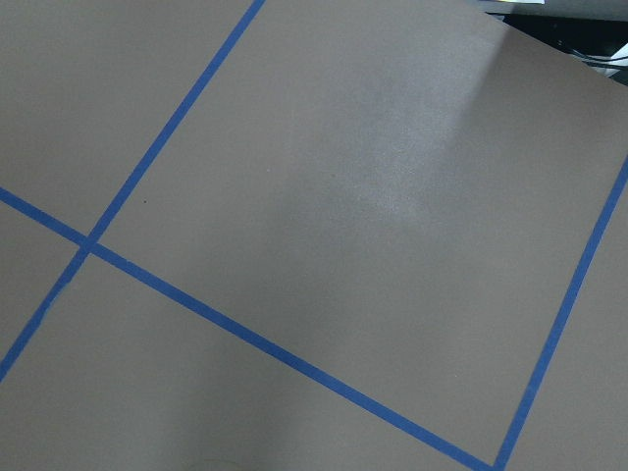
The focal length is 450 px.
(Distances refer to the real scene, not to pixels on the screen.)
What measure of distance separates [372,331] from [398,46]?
0.286m

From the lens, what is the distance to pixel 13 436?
0.367 meters

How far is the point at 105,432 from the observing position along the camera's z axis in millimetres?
372

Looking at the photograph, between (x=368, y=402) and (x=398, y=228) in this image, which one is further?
(x=398, y=228)

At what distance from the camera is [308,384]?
0.388 meters

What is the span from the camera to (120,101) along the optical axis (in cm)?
43.0

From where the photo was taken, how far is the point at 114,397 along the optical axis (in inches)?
14.85

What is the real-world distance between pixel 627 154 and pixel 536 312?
0.191 m

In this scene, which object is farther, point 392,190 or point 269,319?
point 392,190

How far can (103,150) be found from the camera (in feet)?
1.376

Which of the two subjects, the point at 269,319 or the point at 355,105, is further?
the point at 355,105

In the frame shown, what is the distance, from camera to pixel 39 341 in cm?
38.3

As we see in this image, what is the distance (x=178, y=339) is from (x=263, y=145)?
192 mm

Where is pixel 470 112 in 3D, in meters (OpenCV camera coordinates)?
(0.155, -0.121, 0.450)

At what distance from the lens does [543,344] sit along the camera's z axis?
1.335ft

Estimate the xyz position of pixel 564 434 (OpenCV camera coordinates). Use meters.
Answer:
(0.218, 0.174, 0.392)

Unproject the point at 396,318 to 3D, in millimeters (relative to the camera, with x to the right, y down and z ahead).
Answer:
(74, 75, 404)

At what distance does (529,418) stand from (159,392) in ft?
1.046

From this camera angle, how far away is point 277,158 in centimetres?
42.8

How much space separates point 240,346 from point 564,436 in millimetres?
292

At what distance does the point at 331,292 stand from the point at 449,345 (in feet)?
0.378
